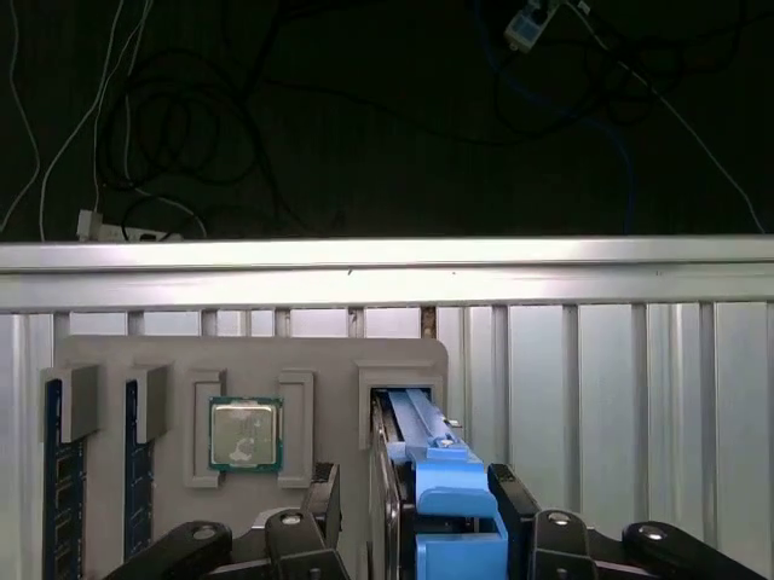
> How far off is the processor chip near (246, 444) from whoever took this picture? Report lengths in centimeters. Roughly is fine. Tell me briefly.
The processor chip near (246, 444) sits 24cm from the camera.
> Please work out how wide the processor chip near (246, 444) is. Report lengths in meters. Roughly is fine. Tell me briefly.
The breadth of the processor chip near (246, 444) is about 0.03m.
